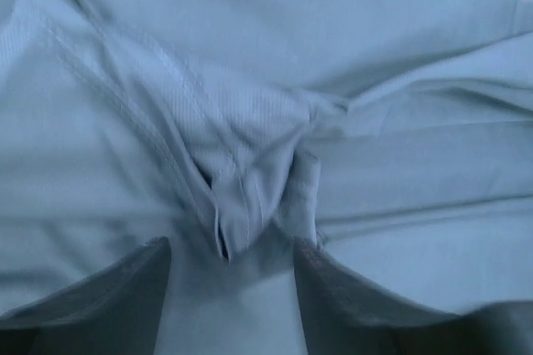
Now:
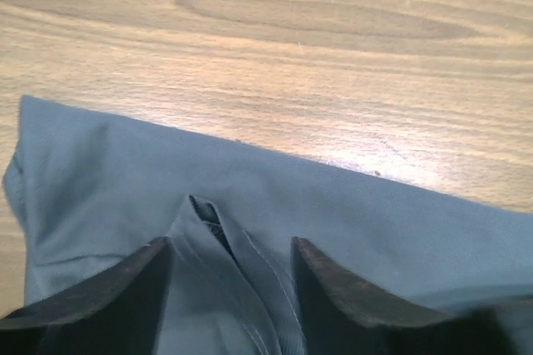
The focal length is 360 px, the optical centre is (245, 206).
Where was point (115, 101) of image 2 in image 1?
out of view
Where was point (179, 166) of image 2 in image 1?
out of view
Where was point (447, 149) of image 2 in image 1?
out of view
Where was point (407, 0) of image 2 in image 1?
out of view
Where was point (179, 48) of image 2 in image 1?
out of view
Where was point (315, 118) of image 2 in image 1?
out of view
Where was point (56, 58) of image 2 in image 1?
out of view
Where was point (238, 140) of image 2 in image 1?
out of view
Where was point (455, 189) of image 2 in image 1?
out of view
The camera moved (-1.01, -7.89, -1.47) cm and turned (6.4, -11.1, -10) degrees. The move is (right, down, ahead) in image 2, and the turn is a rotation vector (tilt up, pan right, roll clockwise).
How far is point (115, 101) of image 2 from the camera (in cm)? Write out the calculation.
Match in image 1: out of view, so can't triangulate
Depth ≈ 18.2 cm
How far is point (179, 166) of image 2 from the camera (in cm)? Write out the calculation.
Match in image 1: out of view, so can't triangulate
Depth ≈ 18.1 cm
